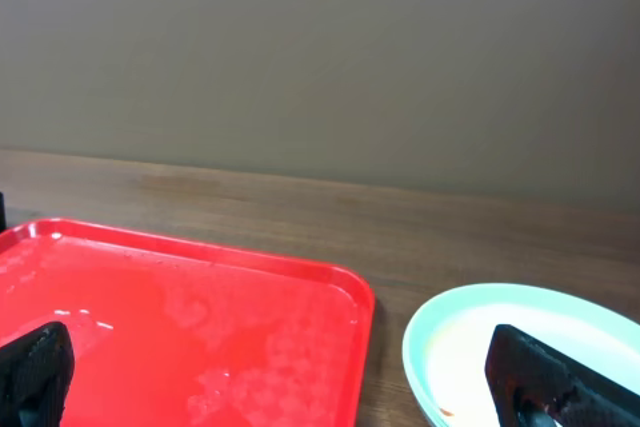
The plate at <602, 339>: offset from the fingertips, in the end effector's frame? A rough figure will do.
Right 249 mm, then down 176 mm, then forward 183 mm.
